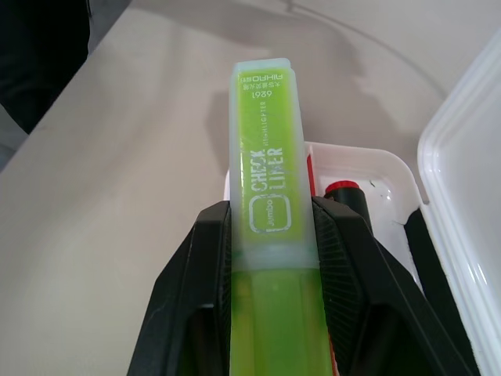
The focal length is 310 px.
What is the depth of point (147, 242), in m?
0.139
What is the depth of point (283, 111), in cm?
10.6
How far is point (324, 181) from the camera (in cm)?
16.2
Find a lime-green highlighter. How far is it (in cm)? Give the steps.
Location: (266, 180)
Endpoints: (232, 217), (313, 217)
Size in pixels = 313 - 232 = 81 px
Actual size: about 2.4 cm
Depth = focal length * actual size / size in pixels = 310 * 2.4 / 81 = 9.2 cm
